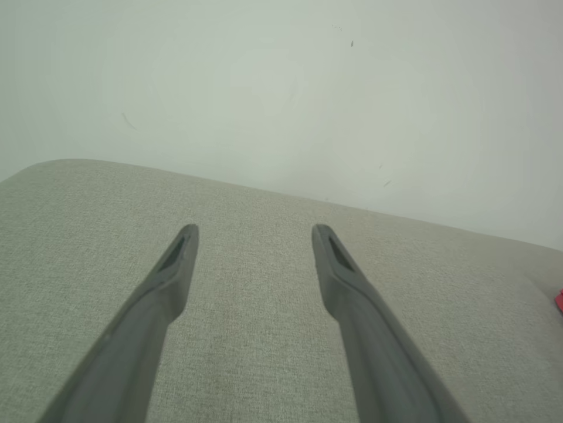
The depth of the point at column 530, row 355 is 30 centimeters.
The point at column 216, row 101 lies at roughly 53 centimeters from the camera.
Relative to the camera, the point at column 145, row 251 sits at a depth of 27 centimeters.
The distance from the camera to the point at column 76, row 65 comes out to 47 centimeters.
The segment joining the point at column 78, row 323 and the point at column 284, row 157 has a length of 47 centimeters.
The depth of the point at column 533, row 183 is 69 centimeters.
